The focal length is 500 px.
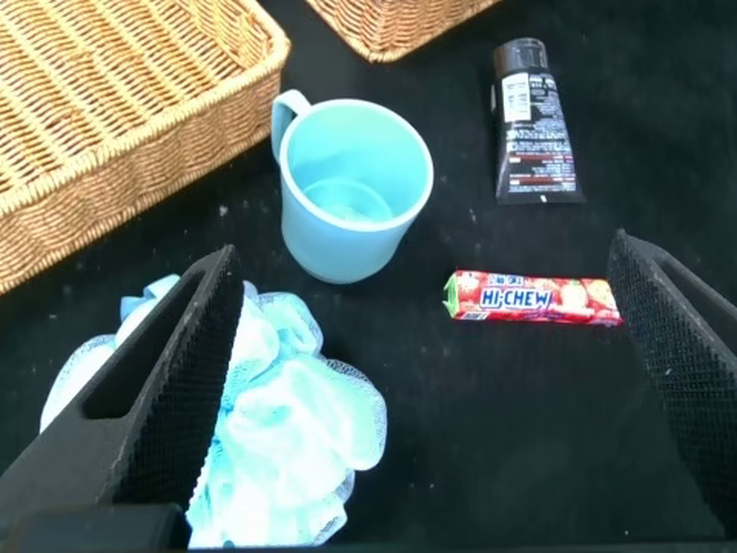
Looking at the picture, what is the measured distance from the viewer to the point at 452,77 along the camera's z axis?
0.415m

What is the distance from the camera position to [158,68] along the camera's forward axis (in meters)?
0.353

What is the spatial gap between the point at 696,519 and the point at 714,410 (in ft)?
0.979

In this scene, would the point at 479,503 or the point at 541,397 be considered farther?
the point at 541,397

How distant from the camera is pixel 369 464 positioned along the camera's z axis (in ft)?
0.702

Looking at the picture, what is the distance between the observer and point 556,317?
0.332 metres

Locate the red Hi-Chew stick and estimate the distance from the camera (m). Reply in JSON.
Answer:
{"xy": [533, 300], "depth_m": 0.324}

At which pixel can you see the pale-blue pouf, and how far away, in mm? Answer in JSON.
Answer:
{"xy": [272, 430], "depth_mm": 197}

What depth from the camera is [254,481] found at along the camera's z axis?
0.194 metres

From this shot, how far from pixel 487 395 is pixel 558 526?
0.084 meters

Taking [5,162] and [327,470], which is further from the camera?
[5,162]

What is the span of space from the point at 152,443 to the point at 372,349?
238mm

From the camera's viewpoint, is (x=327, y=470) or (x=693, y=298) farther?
(x=327, y=470)

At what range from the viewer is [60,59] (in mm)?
340

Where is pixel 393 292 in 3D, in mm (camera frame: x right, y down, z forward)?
(17, 11, 330)

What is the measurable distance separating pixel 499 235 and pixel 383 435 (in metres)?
0.199

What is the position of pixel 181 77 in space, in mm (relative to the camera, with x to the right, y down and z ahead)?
(-132, -141, 354)

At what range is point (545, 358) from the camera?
1.080 ft

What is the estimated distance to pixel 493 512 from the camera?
285 mm
